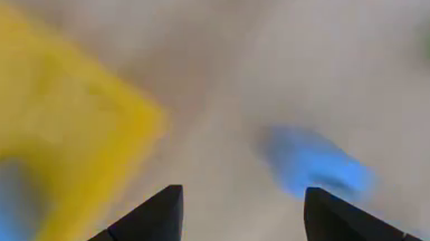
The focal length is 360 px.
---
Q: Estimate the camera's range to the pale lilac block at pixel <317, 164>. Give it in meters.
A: 0.201 meters
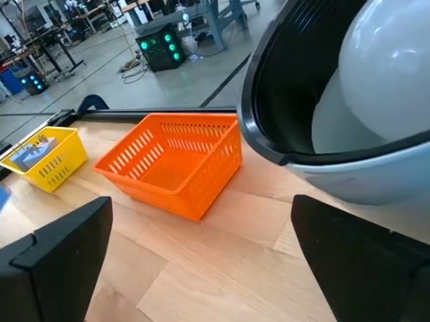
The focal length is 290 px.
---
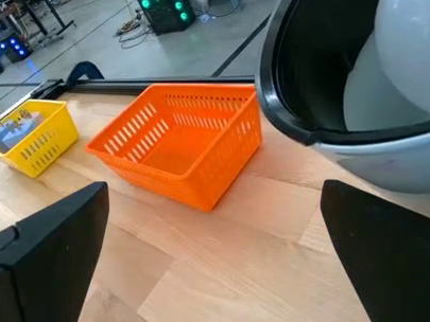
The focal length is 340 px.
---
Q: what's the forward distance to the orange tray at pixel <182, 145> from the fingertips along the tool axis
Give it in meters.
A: 0.247 meters
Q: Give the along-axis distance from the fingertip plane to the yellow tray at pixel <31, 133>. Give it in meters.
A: 0.318 meters
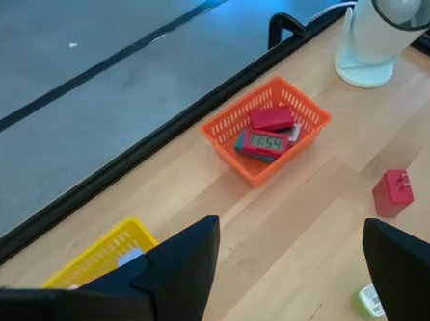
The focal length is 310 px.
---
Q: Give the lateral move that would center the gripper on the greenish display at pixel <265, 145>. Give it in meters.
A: left 0.005 meters
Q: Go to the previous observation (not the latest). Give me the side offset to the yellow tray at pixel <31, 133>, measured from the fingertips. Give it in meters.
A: left 0.211 meters
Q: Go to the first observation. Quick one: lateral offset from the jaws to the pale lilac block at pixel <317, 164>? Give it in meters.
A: right 0.050 meters
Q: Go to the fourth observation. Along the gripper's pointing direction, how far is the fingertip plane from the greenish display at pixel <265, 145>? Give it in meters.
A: 0.336 meters
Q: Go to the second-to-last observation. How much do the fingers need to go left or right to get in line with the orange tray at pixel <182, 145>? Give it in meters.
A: left 0.015 meters
